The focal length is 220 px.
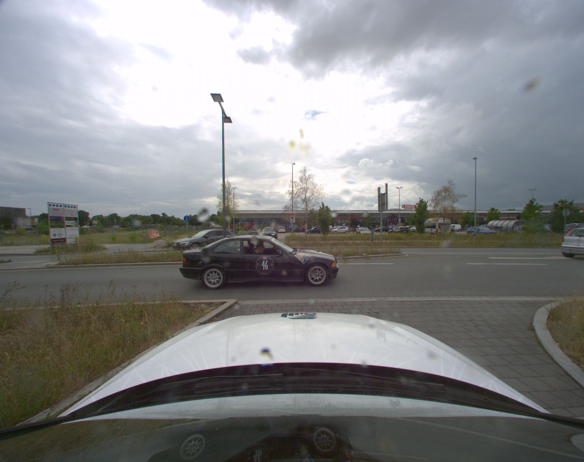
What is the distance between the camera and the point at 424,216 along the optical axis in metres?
28.4

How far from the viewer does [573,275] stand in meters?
6.88

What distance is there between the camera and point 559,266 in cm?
825

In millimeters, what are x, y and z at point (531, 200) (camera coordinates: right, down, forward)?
(43484, -5345, 40299)

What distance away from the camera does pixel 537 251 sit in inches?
509

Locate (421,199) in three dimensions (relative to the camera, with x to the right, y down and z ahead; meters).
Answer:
(16.69, -3.99, 28.98)

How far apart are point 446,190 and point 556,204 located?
17.7 metres

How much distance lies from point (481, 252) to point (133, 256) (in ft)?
59.4

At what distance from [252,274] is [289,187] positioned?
20700mm

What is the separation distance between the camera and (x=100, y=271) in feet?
26.6

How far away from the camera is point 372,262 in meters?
9.12

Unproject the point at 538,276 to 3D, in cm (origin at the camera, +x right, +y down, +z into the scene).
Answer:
(750, 142, 677)

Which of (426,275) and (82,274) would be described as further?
(82,274)

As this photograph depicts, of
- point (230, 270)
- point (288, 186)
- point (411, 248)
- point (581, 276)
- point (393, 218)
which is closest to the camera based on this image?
point (230, 270)

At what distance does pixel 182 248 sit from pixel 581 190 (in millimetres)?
12772

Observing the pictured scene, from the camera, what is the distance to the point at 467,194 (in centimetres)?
2234

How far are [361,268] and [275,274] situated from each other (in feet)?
11.9

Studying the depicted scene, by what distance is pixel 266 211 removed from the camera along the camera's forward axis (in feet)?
211

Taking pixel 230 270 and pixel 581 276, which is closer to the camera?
pixel 230 270

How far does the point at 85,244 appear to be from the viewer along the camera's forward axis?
15954mm

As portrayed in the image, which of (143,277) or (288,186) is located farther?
(288,186)

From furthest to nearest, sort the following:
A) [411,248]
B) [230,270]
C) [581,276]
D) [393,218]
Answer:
1. [393,218]
2. [411,248]
3. [581,276]
4. [230,270]

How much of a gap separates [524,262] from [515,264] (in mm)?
923
